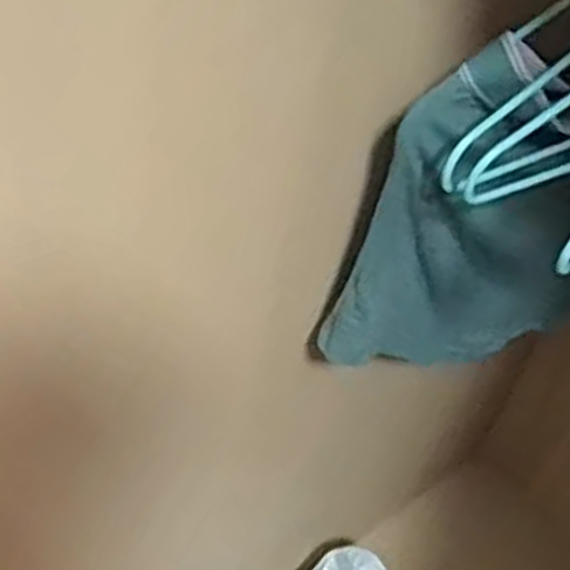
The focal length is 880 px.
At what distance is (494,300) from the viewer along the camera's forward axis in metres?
0.667

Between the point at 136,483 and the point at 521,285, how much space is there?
0.317 meters

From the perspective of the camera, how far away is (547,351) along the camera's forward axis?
105.0 centimetres

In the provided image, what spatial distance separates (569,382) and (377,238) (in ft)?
1.898

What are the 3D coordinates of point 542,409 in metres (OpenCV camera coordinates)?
(0.299, 0.148, 1.069)

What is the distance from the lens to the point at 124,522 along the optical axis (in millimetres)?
653

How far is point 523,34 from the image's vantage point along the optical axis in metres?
0.494

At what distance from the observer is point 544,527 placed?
3.599ft

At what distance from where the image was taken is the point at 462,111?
1.639 ft

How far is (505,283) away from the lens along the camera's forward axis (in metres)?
0.652

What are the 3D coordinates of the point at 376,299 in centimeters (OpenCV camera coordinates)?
(5.7, 1.0, 57.5)

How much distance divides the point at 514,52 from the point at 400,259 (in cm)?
13.8

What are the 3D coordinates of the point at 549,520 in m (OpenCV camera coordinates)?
(0.317, 0.287, 1.095)

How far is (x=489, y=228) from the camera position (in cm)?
59.4

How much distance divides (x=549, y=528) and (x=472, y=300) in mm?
563

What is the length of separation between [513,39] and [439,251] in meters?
0.142

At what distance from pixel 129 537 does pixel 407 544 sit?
0.552m

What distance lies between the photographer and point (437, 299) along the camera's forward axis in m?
0.618
